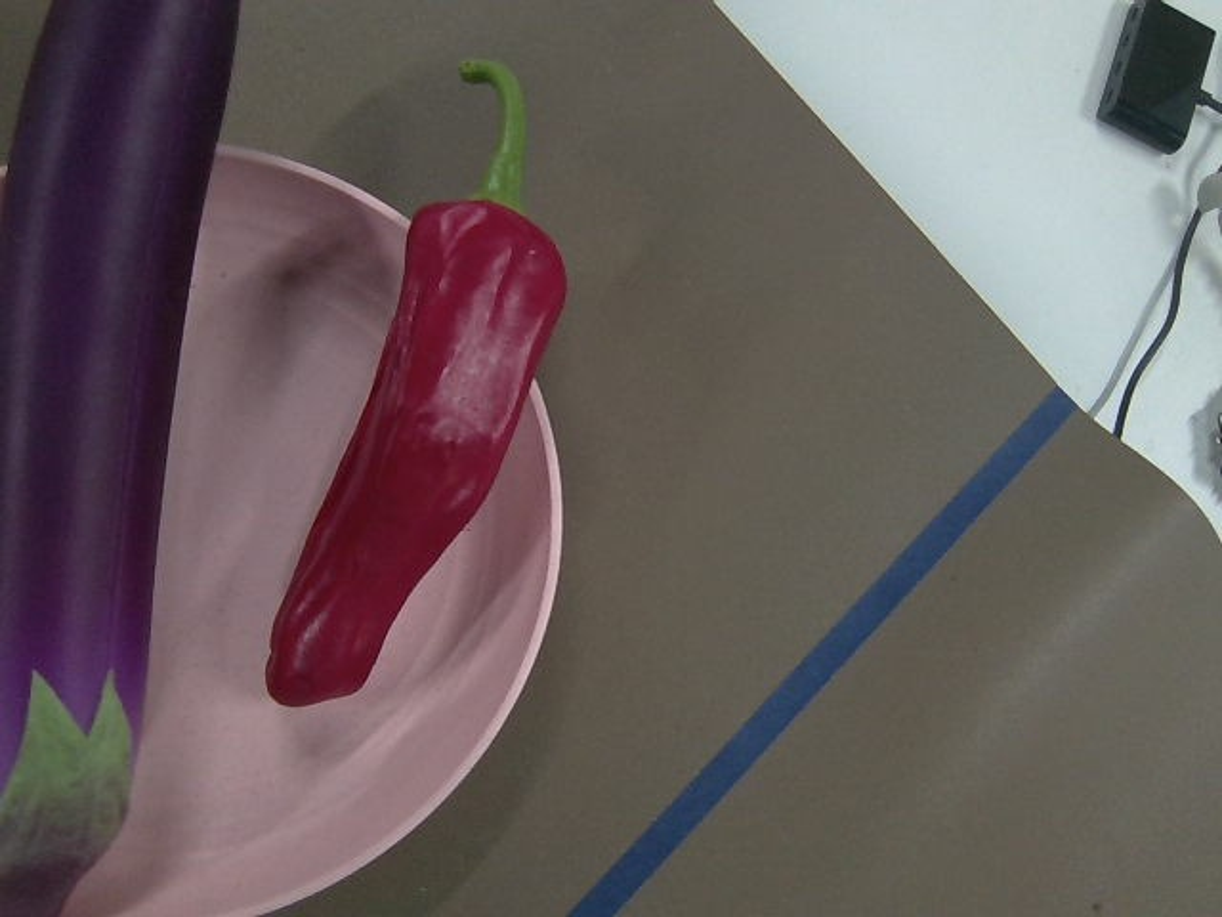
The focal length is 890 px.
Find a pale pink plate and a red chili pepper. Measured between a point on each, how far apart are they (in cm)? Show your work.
Pale pink plate: pixel (264, 801), depth: about 23.9 cm
Red chili pepper: pixel (482, 300), depth: about 21.7 cm
Offset across the image: about 14.5 cm
Depth offset = 23.9 - 21.7 = 2.2 cm
Total distance = sqrt(offset across the image^2 + depth offset^2) = sqrt(14.5^2 + 2.2^2) = 14.7 cm
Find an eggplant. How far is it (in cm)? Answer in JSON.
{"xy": [125, 94], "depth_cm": 19.5}
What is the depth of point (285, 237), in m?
0.254
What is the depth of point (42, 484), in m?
0.194
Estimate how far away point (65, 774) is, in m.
0.192
